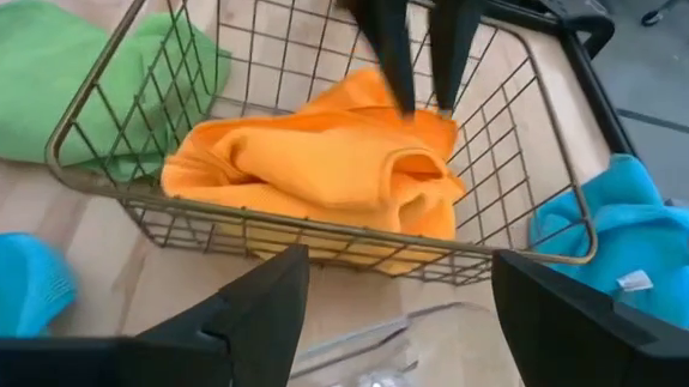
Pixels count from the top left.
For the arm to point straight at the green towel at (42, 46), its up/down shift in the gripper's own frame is 6 centimeters up.
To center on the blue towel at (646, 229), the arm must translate right.
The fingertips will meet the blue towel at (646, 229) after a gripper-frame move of 22 centimeters right, 8 centimeters down and 19 centimeters forward.
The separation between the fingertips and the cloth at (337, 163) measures 12 centimeters.
